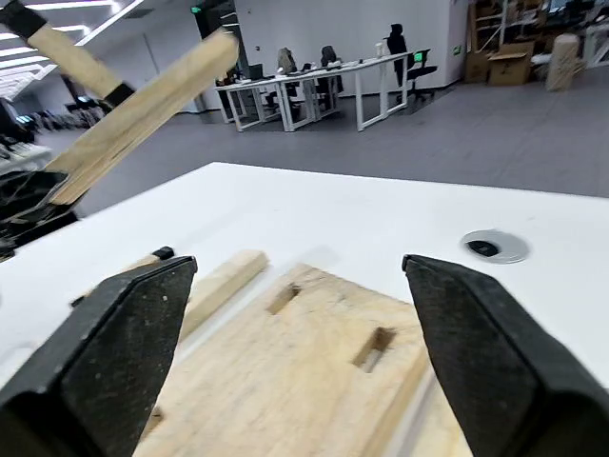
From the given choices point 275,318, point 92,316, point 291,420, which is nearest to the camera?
point 92,316

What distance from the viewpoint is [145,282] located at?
71 mm

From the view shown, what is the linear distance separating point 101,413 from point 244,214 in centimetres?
43.5

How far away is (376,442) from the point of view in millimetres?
152

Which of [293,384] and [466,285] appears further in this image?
[293,384]

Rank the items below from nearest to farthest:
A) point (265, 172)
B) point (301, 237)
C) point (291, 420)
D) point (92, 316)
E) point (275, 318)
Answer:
point (92, 316), point (291, 420), point (275, 318), point (301, 237), point (265, 172)

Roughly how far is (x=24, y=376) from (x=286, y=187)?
0.51 meters

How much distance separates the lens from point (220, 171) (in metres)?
0.71

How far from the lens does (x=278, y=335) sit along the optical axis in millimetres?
220

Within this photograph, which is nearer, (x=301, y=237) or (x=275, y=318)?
(x=275, y=318)

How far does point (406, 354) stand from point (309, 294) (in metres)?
0.09

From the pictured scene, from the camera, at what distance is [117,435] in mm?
59

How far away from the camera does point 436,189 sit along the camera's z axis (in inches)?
16.22

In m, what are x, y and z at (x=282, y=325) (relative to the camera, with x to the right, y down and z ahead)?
(-0.015, 0.062, 0.228)

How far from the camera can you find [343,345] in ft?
0.66

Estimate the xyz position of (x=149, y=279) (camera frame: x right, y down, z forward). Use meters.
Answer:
(-0.038, 0.008, 0.073)

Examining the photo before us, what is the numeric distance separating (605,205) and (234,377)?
41.3cm

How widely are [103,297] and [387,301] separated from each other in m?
0.20

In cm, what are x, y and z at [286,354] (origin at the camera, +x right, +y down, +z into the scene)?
(-1.0, 7.6, 20.5)

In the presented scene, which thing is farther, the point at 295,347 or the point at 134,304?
the point at 295,347

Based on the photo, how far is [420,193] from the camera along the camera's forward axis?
0.41 m

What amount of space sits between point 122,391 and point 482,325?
0.251 ft

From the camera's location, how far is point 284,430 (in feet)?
0.54
